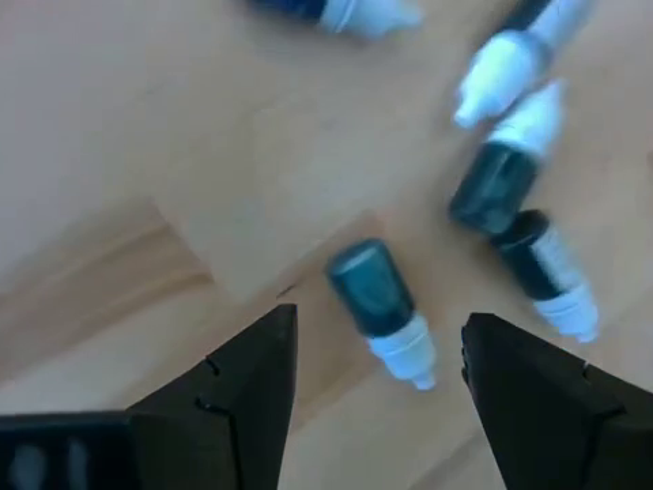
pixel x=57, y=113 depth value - 5.0 in.
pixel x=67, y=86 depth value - 5.0 in.
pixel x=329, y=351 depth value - 6.3 in.
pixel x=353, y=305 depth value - 5.8 in.
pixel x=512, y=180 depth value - 6.0 in.
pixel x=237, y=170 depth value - 5.7 in.
